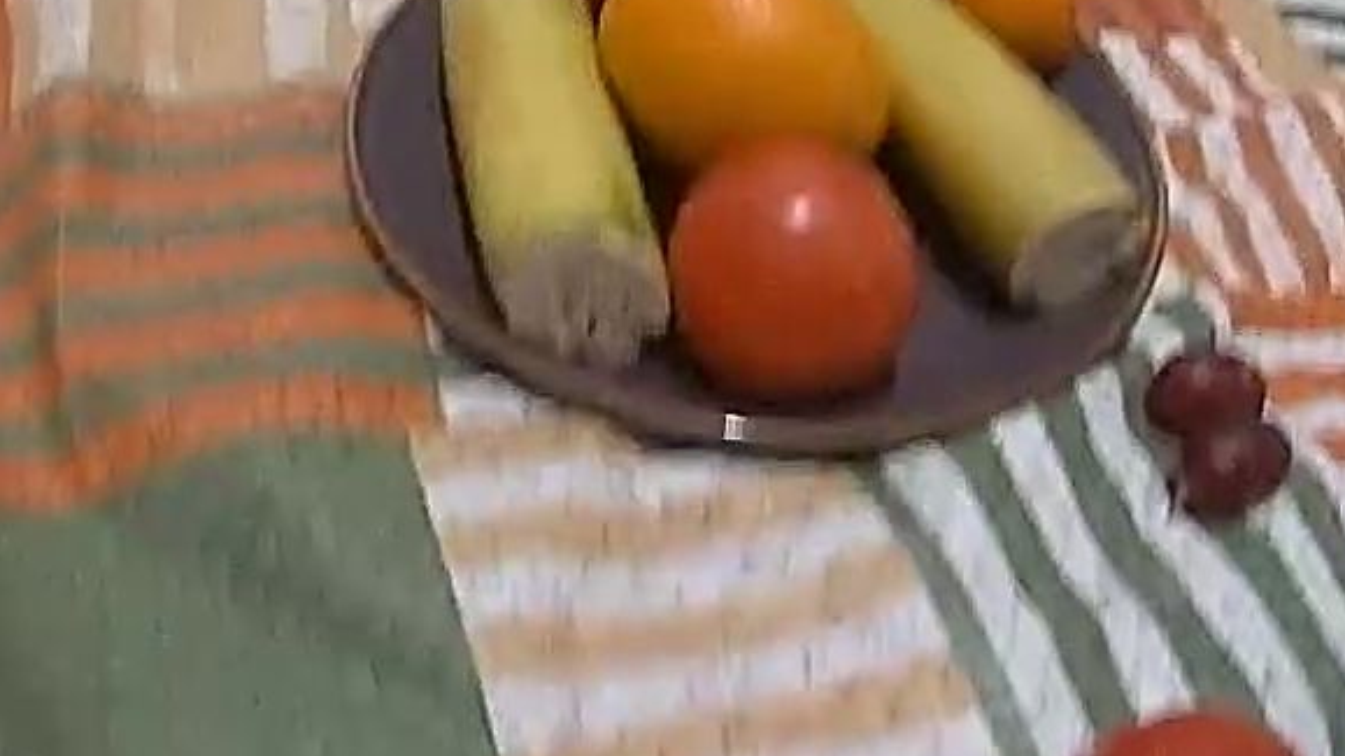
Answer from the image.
Prompt: Pushing it away from the image centre, which direction does the dark plate located at (973,352) go: left or right?
Response: Right

Prompt: Would the right arm have the shorter reach to the dark plate located at (973,352), if arms stood at the photo's left and right edges?
Response: Yes

